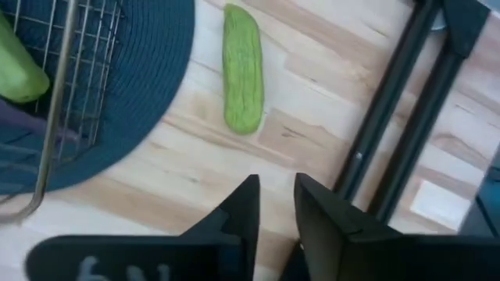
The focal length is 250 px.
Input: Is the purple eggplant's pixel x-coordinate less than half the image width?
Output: Yes.
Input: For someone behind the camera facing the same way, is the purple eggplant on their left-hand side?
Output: Yes.
